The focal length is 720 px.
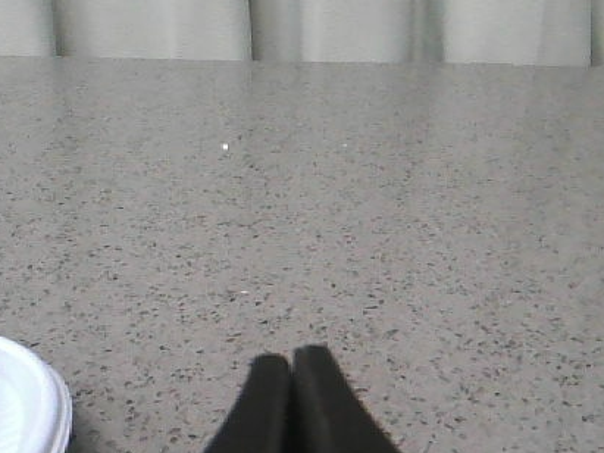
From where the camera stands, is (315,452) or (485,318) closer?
(315,452)

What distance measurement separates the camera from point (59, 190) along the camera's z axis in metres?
0.370

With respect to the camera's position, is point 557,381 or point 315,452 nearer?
point 315,452

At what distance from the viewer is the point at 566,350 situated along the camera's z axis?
0.855ft

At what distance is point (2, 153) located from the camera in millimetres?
412

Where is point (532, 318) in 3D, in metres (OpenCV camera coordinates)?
(0.088, 0.035, 0.278)

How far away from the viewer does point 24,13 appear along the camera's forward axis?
592 millimetres

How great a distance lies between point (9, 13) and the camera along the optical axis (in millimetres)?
592

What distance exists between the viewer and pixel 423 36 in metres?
0.623

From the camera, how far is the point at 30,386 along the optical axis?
0.197 m

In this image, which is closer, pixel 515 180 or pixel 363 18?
pixel 515 180

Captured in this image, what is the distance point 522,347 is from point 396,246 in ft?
0.268

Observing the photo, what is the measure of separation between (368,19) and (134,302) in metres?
0.402

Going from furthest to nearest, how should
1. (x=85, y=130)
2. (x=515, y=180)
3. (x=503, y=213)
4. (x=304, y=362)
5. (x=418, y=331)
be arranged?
1. (x=85, y=130)
2. (x=515, y=180)
3. (x=503, y=213)
4. (x=418, y=331)
5. (x=304, y=362)

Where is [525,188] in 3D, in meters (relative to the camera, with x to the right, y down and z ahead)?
(0.119, -0.020, 0.384)

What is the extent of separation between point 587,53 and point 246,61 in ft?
0.964

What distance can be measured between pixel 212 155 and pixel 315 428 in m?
0.339

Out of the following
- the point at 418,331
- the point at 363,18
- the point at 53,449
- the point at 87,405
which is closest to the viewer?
the point at 53,449

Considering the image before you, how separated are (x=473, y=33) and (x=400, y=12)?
0.222ft

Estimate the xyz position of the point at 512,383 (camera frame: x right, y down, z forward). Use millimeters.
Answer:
(70, 52, 243)

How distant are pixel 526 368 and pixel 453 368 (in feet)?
0.083

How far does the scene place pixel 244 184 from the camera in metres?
0.382

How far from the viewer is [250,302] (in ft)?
0.928
